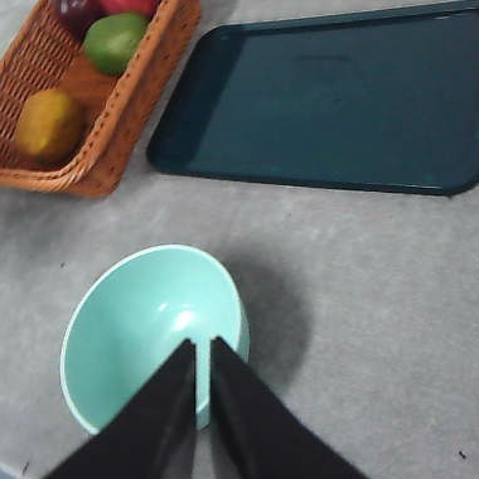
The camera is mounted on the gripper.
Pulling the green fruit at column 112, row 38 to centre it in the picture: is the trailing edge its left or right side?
Left
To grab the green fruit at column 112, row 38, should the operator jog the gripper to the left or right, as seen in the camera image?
Left
